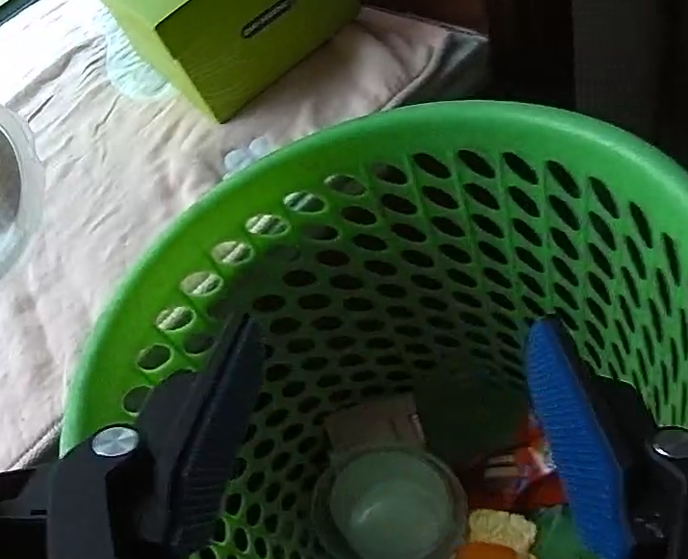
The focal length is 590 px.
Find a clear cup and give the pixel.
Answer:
[391,513]

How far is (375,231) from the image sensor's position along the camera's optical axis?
32.6 cm

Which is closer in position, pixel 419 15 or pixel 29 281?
pixel 29 281

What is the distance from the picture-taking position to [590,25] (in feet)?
1.400

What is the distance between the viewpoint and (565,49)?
413 mm

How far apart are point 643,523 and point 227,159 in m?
0.334

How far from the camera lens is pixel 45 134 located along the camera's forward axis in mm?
462

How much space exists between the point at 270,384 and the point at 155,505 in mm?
266

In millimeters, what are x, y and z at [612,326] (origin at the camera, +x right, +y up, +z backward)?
(138, -28, -287)

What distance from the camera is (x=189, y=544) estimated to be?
0.243 ft

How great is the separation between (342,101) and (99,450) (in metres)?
0.311

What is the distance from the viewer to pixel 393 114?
0.288 meters

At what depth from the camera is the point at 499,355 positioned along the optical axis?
15.17 inches

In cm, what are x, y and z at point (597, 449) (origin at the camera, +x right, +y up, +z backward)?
(3.7, -2.7, -8.1)

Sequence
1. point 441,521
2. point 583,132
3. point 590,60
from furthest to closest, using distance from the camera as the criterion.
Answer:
1. point 590,60
2. point 441,521
3. point 583,132

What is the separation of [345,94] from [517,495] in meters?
0.272

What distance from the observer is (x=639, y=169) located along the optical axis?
21.3 centimetres

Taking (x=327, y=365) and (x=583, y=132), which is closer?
(x=583, y=132)
